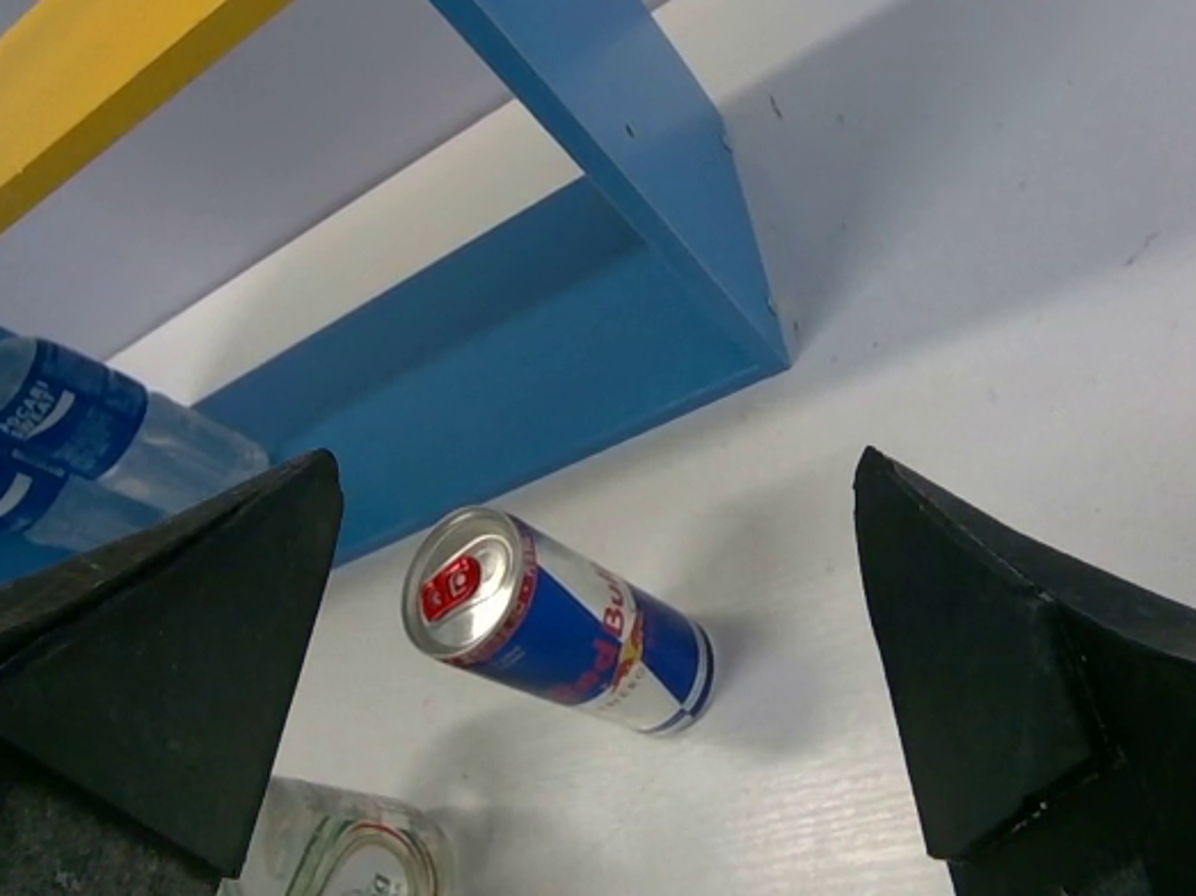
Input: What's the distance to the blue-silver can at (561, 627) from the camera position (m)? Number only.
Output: 0.295
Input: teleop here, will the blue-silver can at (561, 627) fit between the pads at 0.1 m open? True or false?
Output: True.
